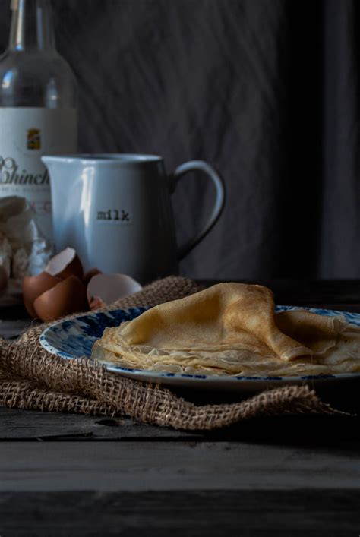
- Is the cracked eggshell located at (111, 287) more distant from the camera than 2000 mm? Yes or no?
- No
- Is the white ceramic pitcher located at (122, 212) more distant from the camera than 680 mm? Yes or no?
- Yes
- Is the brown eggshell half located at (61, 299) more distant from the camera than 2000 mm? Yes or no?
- No
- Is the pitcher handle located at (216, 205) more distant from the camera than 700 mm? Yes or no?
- Yes
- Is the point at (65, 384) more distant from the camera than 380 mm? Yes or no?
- Yes
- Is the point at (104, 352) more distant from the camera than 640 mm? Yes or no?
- Yes
